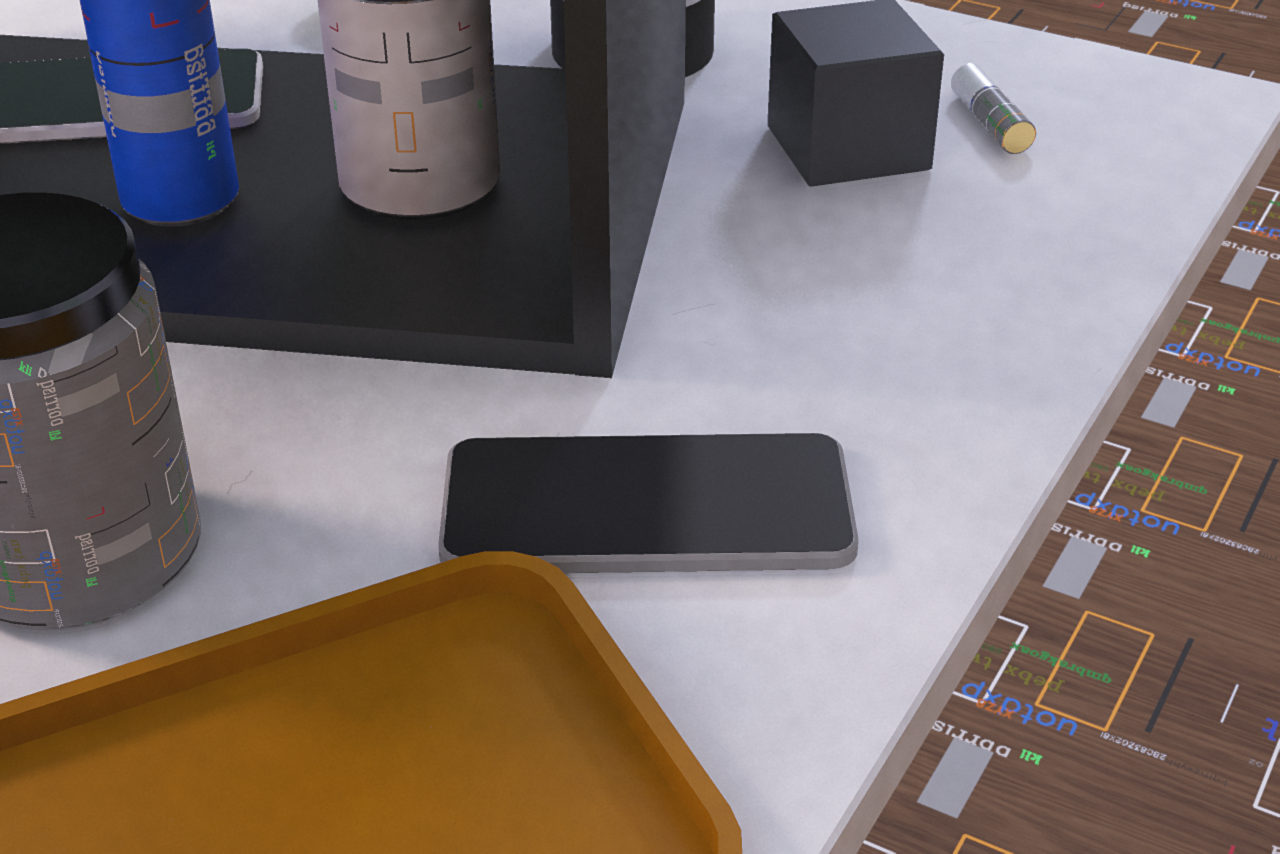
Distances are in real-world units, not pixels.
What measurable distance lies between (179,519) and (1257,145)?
563 mm

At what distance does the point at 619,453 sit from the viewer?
27.29 inches

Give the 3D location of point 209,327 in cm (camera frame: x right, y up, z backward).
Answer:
(-17.9, 4.1, -76.0)

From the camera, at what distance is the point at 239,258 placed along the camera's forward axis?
0.792 metres

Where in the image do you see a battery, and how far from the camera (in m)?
[993,108], 0.899 m

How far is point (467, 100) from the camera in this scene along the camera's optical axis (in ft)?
2.593

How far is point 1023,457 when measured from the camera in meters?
0.704

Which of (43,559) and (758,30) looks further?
(758,30)

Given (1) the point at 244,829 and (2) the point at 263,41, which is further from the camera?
(2) the point at 263,41

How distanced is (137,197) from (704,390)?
0.885ft

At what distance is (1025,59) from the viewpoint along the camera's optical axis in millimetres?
979

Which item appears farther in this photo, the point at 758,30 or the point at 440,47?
the point at 758,30

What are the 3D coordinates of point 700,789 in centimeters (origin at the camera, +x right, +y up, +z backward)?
(1.8, -10.9, -54.9)

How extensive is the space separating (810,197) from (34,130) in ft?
1.220

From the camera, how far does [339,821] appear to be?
0.557 m

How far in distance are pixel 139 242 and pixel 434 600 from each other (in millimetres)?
268

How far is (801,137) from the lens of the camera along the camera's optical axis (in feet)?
2.845

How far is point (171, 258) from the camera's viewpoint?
792 millimetres
